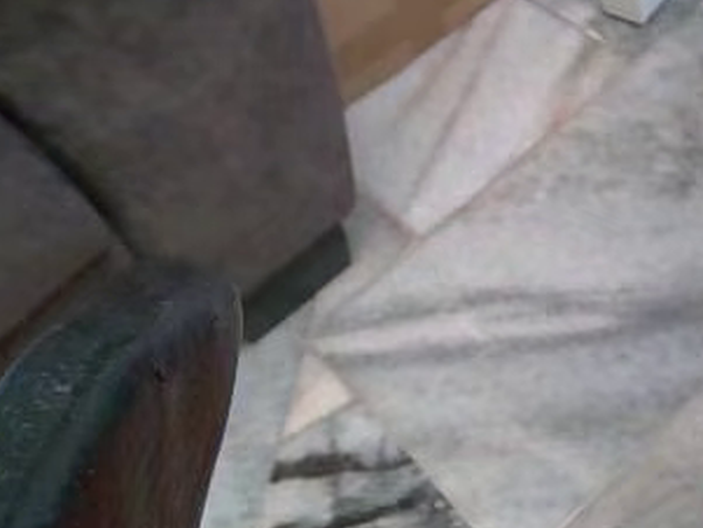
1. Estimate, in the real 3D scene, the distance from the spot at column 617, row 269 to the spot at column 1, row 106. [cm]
49 centimetres
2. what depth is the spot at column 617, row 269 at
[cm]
80 centimetres
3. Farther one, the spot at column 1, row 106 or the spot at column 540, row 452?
the spot at column 540, row 452
